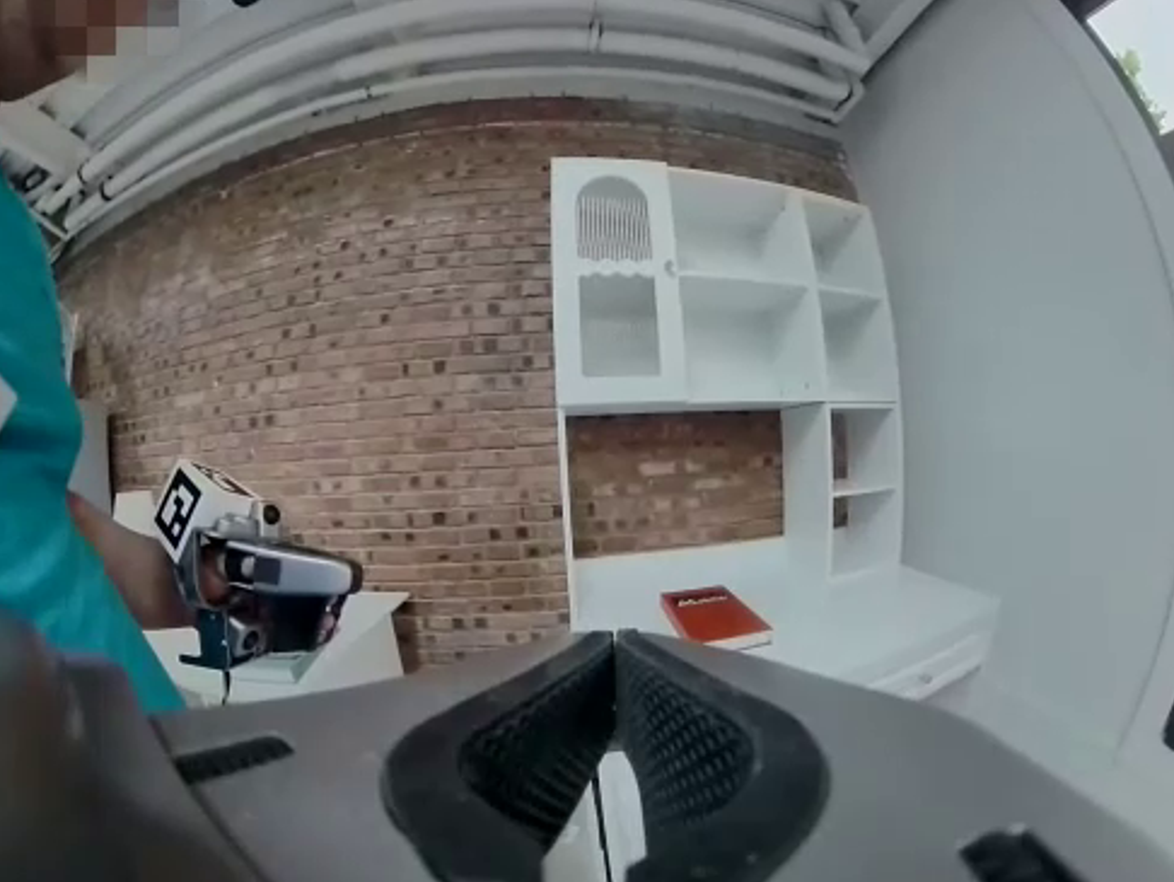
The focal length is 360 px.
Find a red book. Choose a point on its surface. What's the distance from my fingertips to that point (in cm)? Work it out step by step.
Where the fingertips would meet: pixel (592, 632), depth: about 10.7 cm
Red book: pixel (716, 617), depth: about 74.2 cm
Ahead = object depth - fingertip depth = 74.2 - 10.7 = 63.5 cm
Right of the fingertips: about 22.5 cm
Down from the fingertips: about 28.6 cm
Straight-line distance = sqrt(ahead^2 + right^2 + down^2) = sqrt(63.5^2 + 22.5^2 + 28.6^2) = 73.2 cm
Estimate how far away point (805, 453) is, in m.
1.008
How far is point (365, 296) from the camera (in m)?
1.018
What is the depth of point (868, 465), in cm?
105.7
